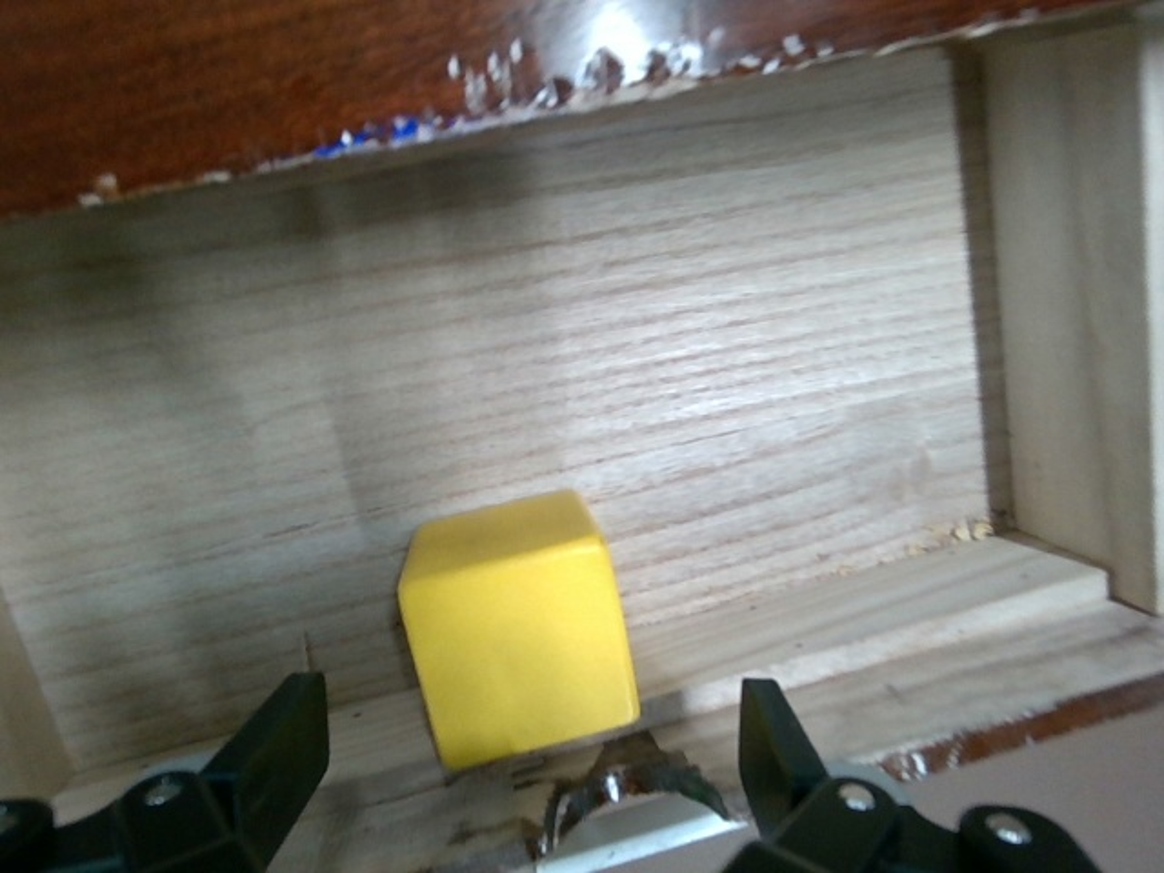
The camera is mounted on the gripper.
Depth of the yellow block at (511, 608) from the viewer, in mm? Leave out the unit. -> 169
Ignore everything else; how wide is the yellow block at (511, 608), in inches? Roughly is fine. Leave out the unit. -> 2
